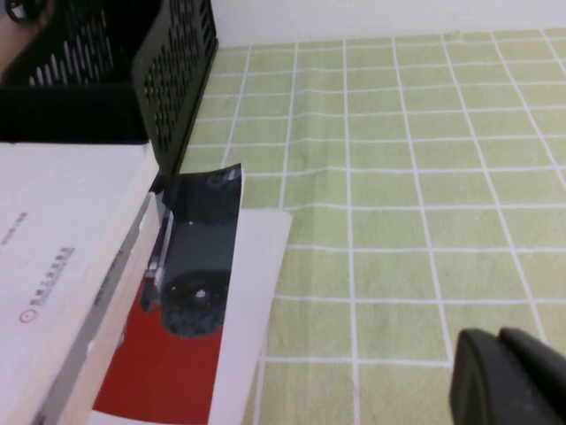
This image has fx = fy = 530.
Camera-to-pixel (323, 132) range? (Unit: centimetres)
42.3 centimetres
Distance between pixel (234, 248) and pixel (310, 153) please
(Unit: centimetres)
13.7 centimetres
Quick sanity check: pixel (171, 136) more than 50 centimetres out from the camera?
no
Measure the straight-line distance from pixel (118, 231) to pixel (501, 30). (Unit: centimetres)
44.7 centimetres
